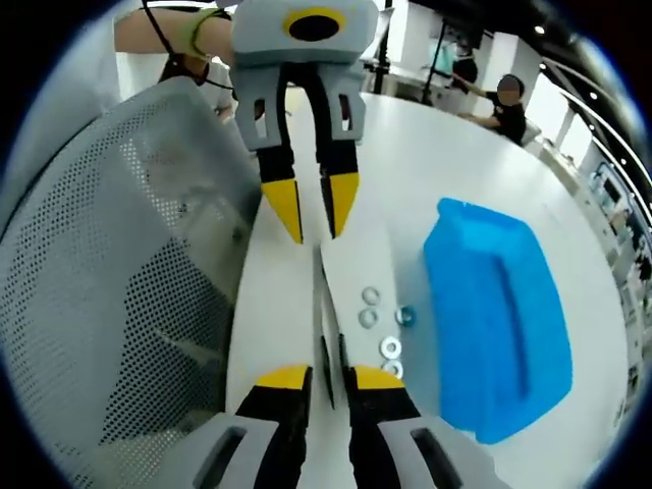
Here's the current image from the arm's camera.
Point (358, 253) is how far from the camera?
It's 175 mm away.
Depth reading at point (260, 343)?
It's about 130 mm away.
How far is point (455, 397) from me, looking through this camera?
Maybe 96 mm.
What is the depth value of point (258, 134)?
Estimated at 109 mm.
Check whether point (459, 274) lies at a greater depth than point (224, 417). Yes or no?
yes
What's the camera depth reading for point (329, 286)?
Maybe 157 mm.
